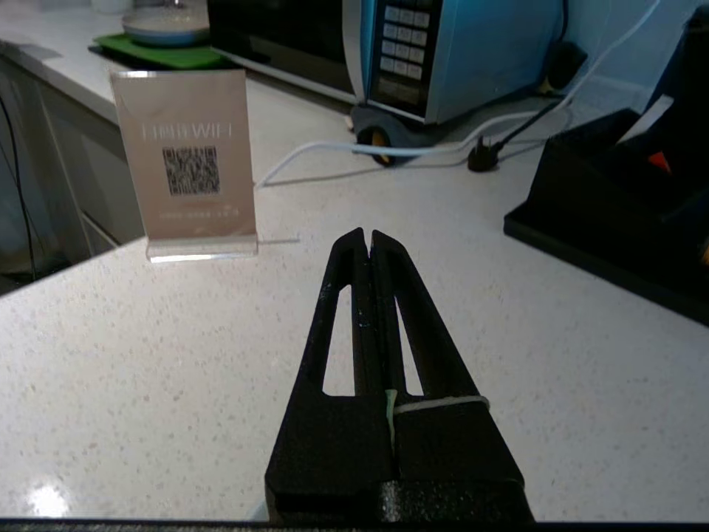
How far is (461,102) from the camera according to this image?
2.165 ft

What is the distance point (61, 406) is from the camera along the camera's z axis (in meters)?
0.30

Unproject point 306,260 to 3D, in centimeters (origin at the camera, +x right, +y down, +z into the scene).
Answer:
(-4.4, -0.5, 44.0)

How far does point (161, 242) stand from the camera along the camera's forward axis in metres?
0.43

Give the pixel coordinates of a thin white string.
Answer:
[446, 401]

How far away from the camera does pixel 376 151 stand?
1.873 feet

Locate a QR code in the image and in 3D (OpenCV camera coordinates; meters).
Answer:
[189,174], at (-0.140, -0.078, 0.402)

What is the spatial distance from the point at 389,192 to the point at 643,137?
0.873ft

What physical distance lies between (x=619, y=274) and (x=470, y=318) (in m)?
0.15

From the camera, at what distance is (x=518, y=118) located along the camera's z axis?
0.71 meters

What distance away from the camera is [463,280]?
43.1 cm

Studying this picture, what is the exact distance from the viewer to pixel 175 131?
37.8 cm

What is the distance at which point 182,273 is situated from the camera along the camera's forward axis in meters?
0.41

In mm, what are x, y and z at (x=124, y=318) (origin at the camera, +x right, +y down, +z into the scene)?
(-180, 41, 367)

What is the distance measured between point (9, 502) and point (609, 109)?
2.868 ft

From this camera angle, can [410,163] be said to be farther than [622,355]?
Yes

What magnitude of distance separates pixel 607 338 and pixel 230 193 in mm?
332

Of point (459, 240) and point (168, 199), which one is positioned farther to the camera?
point (459, 240)
